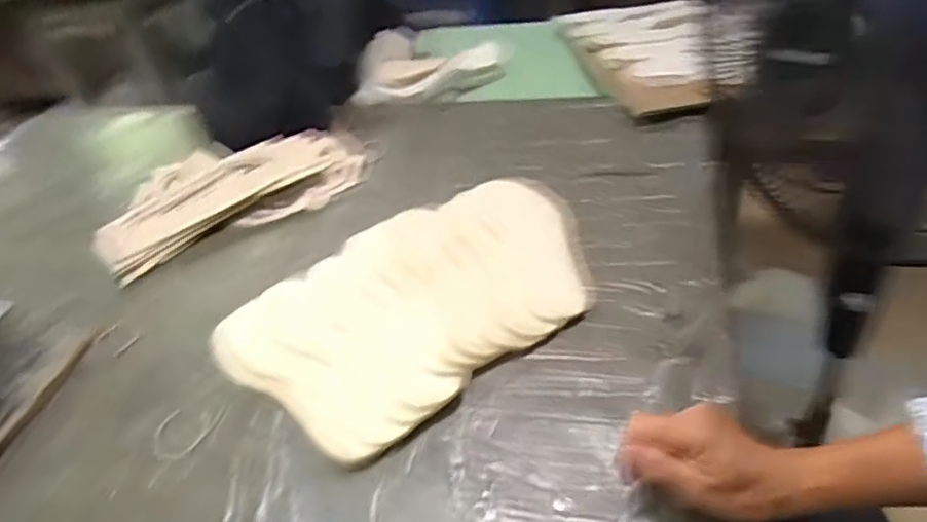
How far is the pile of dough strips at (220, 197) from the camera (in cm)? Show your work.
Opposite edges: (92, 247), (359, 139)
Physical span ≈ 40.0 cm
Apparent span = sqrt((359 - 92)^2 + (247 - 139)^2) = 288 px
Focal length ≈ 610 px
Distance = focal length * physical span / apparent span = 610 * 40.0 / 288 = 84.7 cm
